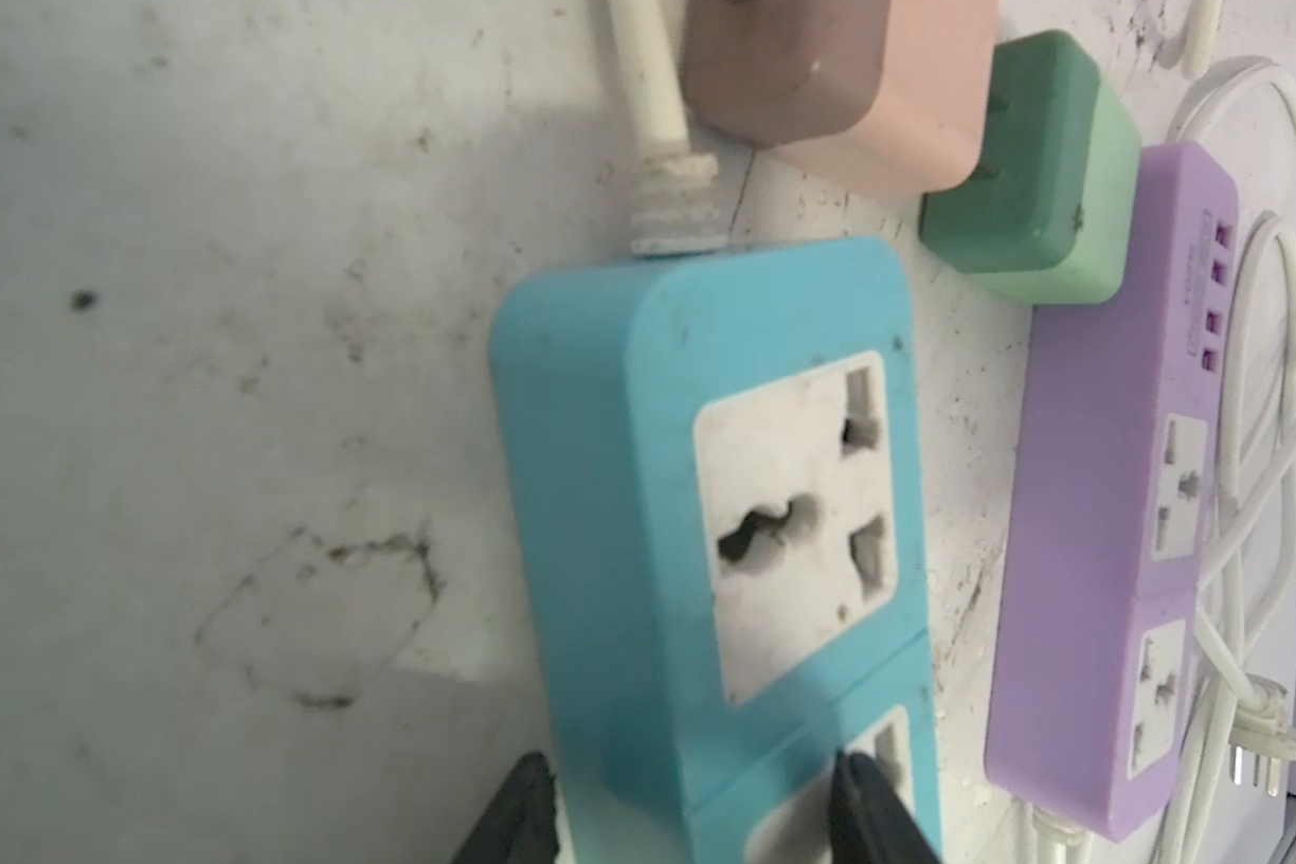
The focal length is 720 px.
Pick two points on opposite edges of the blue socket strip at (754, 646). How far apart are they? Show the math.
Real size ≈ 5.6 cm
Edges: (541, 668), (928, 629)
Size in the image = √((928 - 541)² + (668 - 629)²) = 389 px
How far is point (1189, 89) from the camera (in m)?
0.252
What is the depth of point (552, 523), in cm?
8.8
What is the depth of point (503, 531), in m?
0.096
